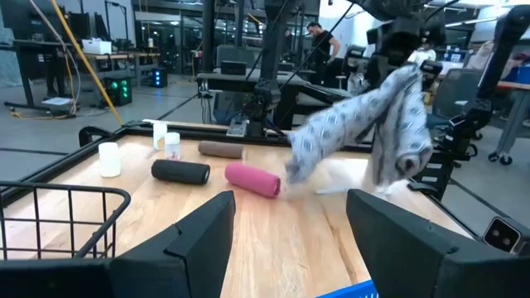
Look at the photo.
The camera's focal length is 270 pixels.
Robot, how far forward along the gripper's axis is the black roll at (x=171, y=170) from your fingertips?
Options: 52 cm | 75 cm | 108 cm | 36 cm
36 cm
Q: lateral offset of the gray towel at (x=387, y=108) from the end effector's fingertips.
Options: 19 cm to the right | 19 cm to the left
19 cm to the right
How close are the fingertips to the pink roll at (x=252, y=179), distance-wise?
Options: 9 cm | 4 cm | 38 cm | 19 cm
38 cm
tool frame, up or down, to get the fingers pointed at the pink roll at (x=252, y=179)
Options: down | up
down
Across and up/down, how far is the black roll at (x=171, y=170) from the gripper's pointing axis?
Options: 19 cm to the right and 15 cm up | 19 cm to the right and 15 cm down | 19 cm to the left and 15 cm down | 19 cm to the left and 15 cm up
19 cm to the left and 15 cm down
